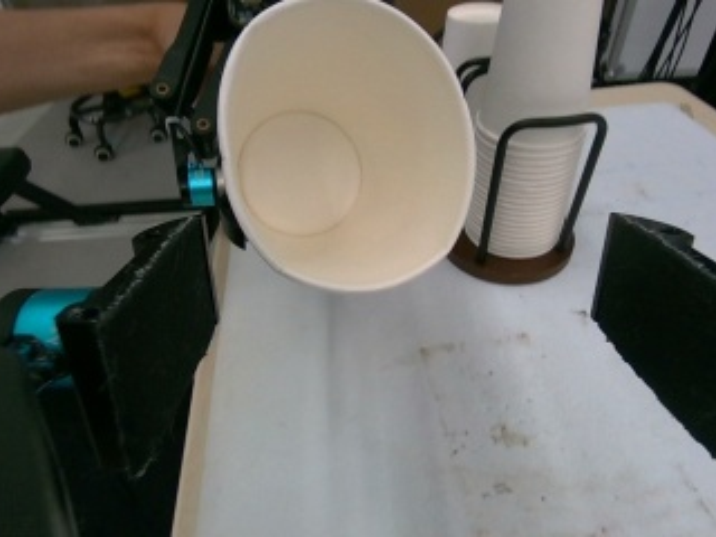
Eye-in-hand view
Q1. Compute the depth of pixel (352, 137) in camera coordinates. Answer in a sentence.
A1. The distance from the camera to pixel (352, 137) is 18.8 cm.

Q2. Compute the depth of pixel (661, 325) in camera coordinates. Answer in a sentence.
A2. The distance from the camera to pixel (661, 325) is 8.6 cm.

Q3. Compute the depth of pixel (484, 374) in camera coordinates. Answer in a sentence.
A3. The distance from the camera to pixel (484, 374) is 30.8 cm.

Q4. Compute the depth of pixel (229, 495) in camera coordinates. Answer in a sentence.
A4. The distance from the camera to pixel (229, 495) is 26.4 cm.

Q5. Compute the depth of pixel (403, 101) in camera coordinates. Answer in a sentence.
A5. The distance from the camera to pixel (403, 101) is 15.4 cm.

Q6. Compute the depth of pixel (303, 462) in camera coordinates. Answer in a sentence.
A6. The distance from the camera to pixel (303, 462) is 27.5 cm.

